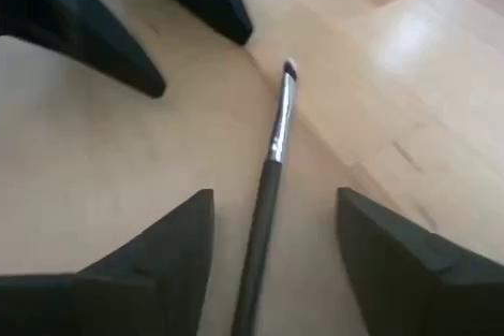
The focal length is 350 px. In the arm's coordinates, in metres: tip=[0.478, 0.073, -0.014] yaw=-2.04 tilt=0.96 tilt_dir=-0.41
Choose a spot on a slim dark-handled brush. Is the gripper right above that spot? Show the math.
Slim dark-handled brush: pixel (267, 191)
Going straight down, the gripper lands at: (278, 203)
Gap right in the picture ≈ -0.003 m
Gap up in the picture ≈ 0.000 m
Picture right, in the arm's axes = (cos(yaw), sin(yaw)) = (cos(-2.04), sin(-2.04)) = (-0.452, -0.892)
Picture up, in the arm's axes = (-sin(yaw), cos(yaw)) = (0.892, -0.452)
Move = gap right × picture right + gap up × picture up = -0.003 × (-0.452, -0.892) + 0.000 × (0.892, -0.452) = (0.001, 0.003) m
Target = tip + move = (0.478, 0.073) + (0.001, 0.003) = (0.479, 0.076) m
Distance to move = √(0.001² + 0.003²) = 0.003 m
Lined up (within 0.02 m)? 0.003 < 0.02, so yes
